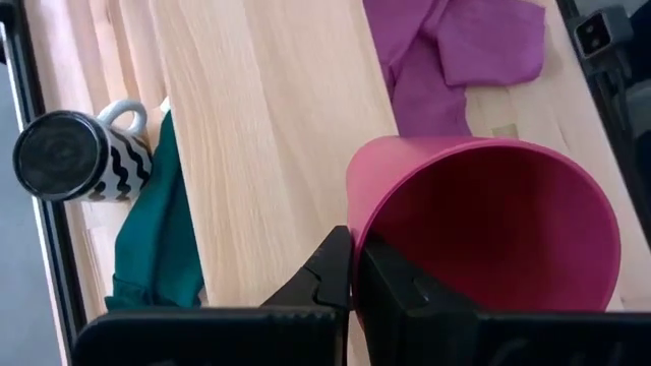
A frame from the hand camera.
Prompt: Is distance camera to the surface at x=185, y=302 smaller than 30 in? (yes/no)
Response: yes

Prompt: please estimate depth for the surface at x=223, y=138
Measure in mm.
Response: 293 mm, roughly.

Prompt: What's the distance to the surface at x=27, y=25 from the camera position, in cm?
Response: 47.8 cm.

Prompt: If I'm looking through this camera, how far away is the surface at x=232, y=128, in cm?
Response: I'd say 29.3 cm.

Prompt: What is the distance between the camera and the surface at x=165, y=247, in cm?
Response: I'd say 38.9 cm.

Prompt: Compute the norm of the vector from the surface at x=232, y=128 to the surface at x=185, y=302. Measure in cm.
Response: The distance is about 23.3 cm.

